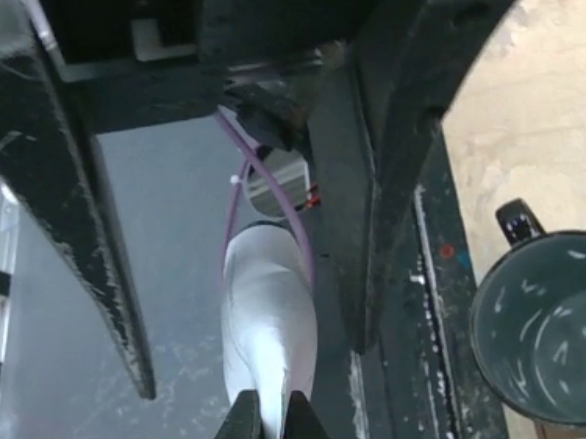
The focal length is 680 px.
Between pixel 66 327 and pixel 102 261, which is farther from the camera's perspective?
pixel 66 327

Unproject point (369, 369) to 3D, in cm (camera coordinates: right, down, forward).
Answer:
(5.4, 10.7, 48.1)

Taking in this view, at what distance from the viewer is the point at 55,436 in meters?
0.648

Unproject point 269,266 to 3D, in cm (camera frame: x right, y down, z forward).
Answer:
(-0.7, 1.4, 19.7)

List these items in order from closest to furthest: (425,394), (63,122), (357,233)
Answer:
(63,122), (357,233), (425,394)

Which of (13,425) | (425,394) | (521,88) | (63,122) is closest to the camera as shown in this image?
(63,122)

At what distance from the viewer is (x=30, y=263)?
0.781 meters

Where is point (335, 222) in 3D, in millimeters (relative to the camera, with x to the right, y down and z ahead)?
(12, 1, 201)

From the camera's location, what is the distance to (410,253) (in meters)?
0.497

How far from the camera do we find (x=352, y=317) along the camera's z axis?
203 mm

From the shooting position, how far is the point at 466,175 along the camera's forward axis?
495 millimetres

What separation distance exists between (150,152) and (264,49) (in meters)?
0.578

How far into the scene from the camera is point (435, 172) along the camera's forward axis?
0.514 metres

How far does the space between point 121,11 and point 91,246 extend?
0.174 ft

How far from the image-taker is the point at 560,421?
292 mm

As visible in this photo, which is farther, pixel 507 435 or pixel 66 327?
pixel 66 327

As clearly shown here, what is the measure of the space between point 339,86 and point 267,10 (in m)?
0.042

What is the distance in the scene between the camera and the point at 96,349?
0.657 m

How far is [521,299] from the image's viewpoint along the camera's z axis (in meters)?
0.357

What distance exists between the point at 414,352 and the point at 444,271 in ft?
0.200

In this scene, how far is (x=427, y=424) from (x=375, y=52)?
34.7 centimetres

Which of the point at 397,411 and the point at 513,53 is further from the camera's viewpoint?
the point at 513,53

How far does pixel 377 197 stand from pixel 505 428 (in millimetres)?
306
